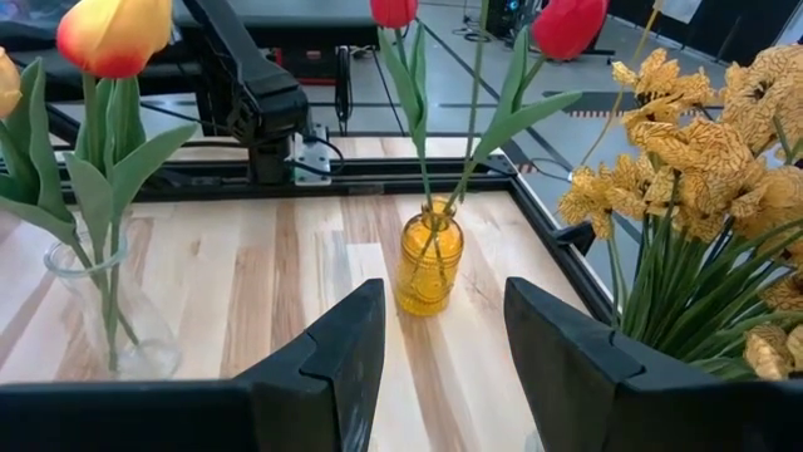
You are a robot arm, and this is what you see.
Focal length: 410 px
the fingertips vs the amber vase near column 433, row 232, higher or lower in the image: lower
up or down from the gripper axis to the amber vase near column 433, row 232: down
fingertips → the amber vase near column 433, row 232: 11.8 inches
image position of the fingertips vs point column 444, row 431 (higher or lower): higher
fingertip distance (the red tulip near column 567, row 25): 8.4 inches
